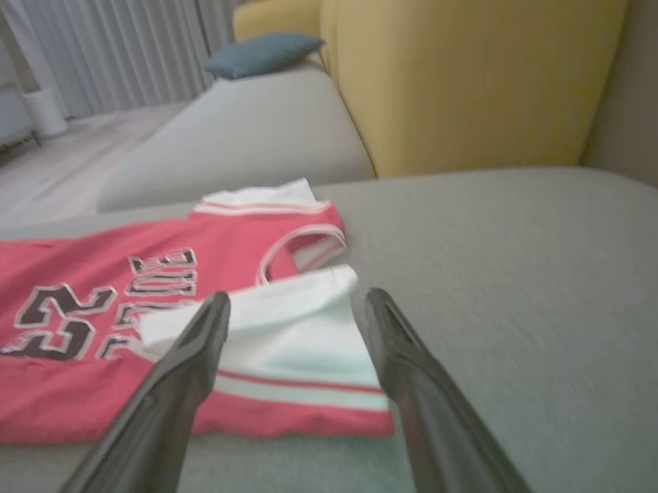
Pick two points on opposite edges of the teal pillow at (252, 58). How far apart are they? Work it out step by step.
Actual span: about 55.5 cm
Endpoints: (208, 72), (319, 38)
Span in pixels = sqrt((319 - 208)^2 + (72 - 38)^2) = 116 px
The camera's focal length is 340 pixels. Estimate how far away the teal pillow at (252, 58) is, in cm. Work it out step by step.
Distance = focal length * actual span / span in pixels = 340 * 55.5 / 116 = 162.7 cm
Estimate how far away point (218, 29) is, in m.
3.18
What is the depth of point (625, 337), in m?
0.20
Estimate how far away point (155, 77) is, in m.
3.41
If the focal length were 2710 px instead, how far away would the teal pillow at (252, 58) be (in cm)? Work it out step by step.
Distance = focal length * actual span / span in pixels = 2710 * 55.5 / 116 = 1296.6 cm
